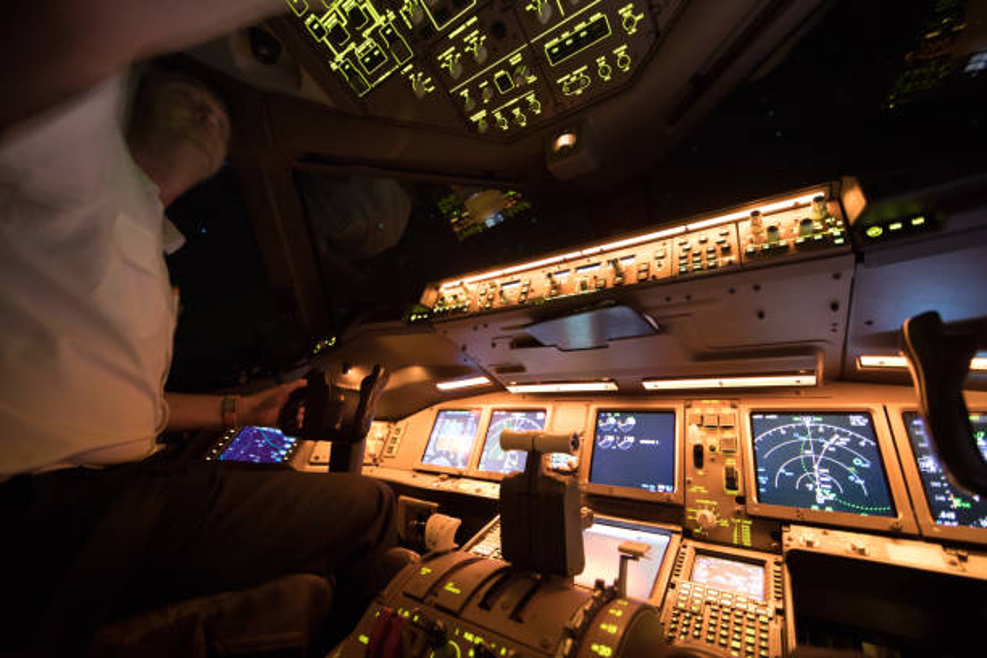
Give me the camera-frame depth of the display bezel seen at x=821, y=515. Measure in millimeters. Somewhere near 630 millimetres.
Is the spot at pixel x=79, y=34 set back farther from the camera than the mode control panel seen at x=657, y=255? no
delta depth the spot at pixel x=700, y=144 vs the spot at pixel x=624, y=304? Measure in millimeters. That's about 236 millimetres.
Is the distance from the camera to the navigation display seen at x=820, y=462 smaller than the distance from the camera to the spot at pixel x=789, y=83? yes
